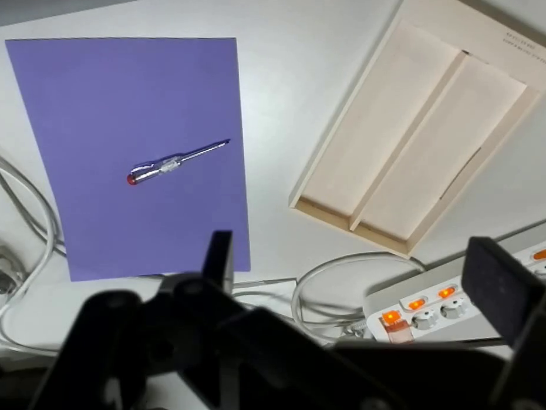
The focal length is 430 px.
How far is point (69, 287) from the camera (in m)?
0.66
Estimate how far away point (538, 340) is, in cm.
9.0
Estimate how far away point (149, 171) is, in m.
0.55
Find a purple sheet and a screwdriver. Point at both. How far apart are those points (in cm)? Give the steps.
Purple sheet: pixel (131, 99), depth ~ 50.7 cm
Screwdriver: pixel (147, 170), depth ~ 55.2 cm
Difference across the image ~ 8.0 cm
Depth difference = 55.2 - 50.7 = 4.5 cm
Straight-line distance = sqrt(difference across the image**2 + depth difference**2) = sqrt(8.0**2 + 4.5**2) = 9.2 cm
